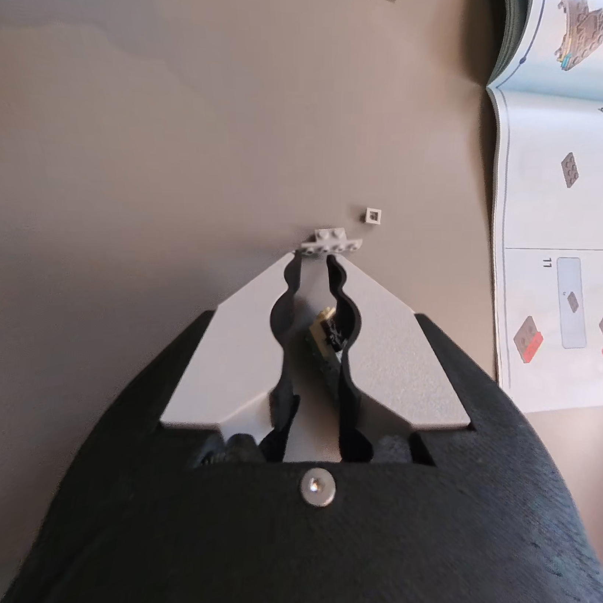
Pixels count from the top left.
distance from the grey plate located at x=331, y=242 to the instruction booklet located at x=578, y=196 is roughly 16 cm
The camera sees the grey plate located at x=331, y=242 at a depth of 15 cm.
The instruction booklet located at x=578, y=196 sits 17 cm from the camera.
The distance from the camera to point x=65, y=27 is 14 cm.
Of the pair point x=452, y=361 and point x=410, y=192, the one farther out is point x=410, y=192.
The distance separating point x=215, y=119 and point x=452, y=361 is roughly 16 cm.
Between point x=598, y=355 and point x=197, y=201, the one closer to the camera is point x=197, y=201.
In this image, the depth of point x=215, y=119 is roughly 15 cm.
